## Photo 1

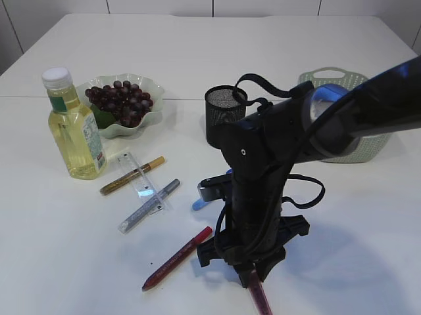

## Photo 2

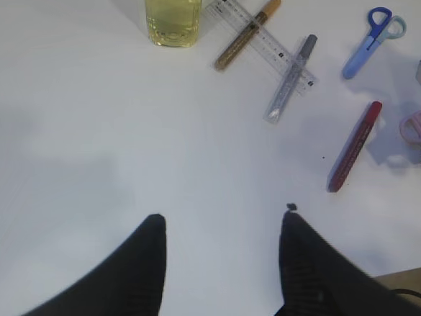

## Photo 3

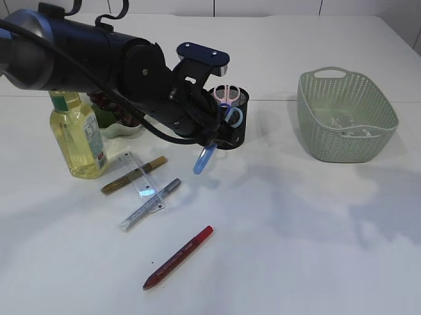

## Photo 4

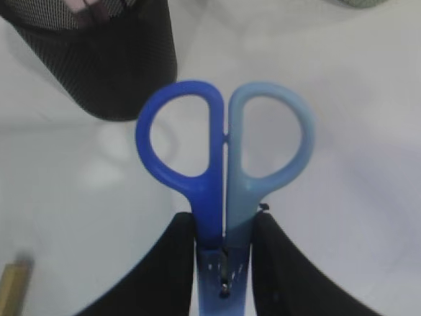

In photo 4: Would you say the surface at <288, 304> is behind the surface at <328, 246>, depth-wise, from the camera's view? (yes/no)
no
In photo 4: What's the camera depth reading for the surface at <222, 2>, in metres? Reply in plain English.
Roughly 0.275 meters from the viewpoint.
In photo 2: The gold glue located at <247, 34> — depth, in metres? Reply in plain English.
0.432 meters, roughly.
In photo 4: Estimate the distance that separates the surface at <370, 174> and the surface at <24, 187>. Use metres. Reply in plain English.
approx 0.230 meters
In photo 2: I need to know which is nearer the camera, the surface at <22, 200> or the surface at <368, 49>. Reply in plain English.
Looks like the surface at <22, 200>.
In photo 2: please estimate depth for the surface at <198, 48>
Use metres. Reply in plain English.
Maybe 0.430 meters.
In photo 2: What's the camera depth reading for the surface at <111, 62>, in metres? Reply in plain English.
Close to 0.414 meters.
